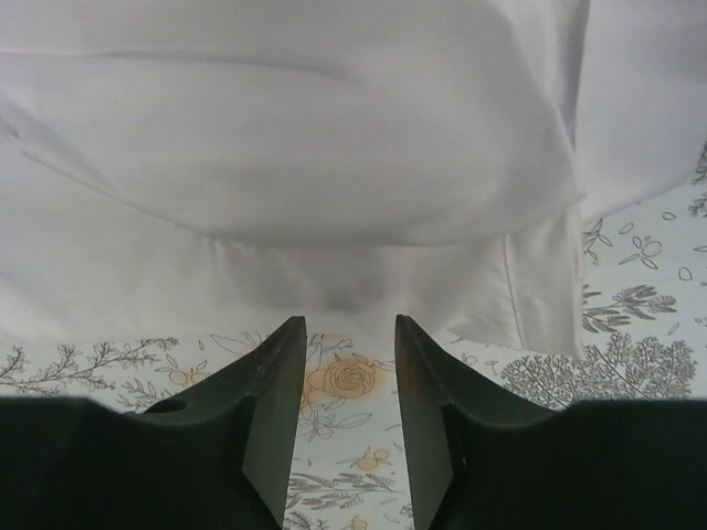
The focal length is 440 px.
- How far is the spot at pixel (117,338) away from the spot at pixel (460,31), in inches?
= 7.8
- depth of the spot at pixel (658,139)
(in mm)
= 170
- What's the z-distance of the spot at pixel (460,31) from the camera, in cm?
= 14.6
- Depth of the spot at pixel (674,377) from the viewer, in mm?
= 231
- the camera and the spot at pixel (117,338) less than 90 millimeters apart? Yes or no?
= no
